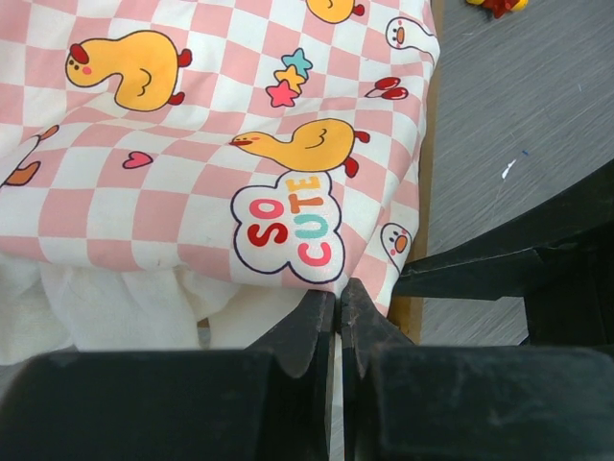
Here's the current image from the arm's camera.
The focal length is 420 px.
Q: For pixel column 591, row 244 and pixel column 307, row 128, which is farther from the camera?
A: pixel column 307, row 128
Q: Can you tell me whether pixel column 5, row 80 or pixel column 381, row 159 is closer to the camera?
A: pixel column 381, row 159
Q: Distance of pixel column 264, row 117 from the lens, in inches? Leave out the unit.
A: 7.1
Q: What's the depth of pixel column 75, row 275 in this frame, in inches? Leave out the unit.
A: 6.6
